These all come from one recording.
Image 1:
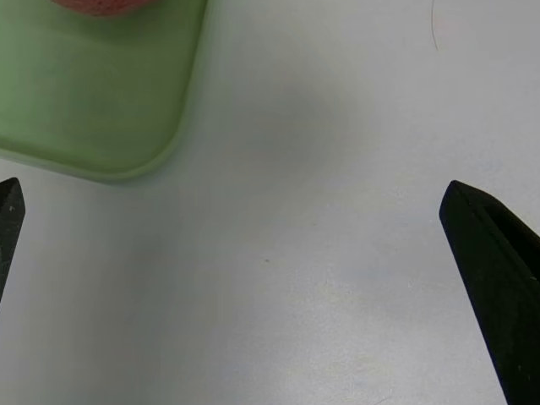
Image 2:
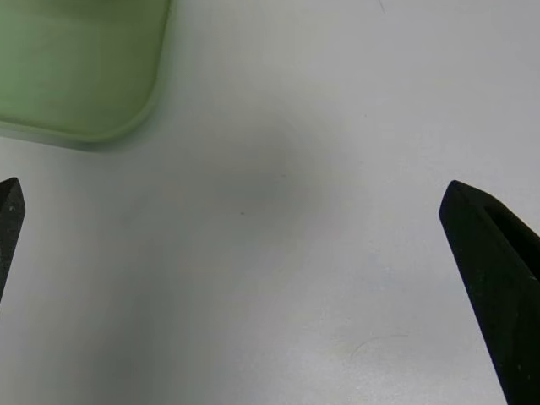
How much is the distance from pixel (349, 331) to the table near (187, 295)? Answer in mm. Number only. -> 75
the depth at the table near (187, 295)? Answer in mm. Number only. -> 253
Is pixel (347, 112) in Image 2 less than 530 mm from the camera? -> yep
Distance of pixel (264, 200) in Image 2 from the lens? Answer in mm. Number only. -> 257
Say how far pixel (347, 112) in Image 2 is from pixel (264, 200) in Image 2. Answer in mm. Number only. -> 55
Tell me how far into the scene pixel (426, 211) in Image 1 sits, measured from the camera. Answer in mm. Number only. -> 243
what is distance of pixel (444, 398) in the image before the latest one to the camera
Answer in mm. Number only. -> 247
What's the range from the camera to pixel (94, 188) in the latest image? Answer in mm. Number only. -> 256
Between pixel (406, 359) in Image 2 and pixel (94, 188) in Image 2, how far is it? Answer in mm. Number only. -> 164
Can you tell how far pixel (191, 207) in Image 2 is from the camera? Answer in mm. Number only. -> 256
